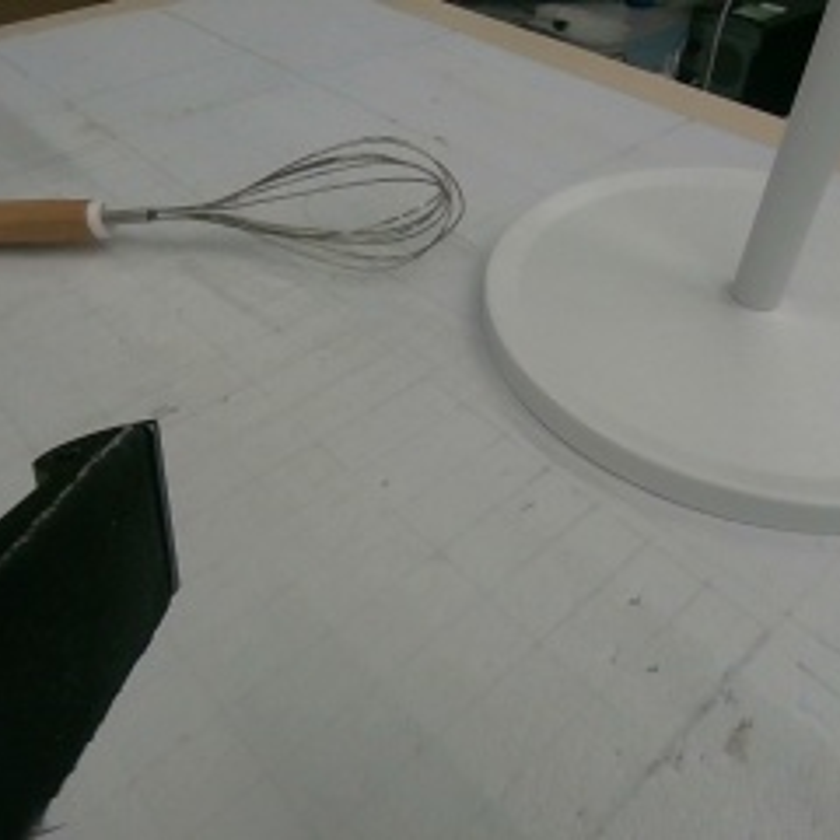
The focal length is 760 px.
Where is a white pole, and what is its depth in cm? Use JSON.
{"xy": [775, 236], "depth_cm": 26.7}
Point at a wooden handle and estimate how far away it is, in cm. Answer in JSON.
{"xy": [54, 218], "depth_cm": 31.7}
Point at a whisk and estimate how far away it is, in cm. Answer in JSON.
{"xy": [358, 204], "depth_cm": 36.0}
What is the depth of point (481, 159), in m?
0.395
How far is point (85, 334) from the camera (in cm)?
28.9
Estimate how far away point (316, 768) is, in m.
0.174
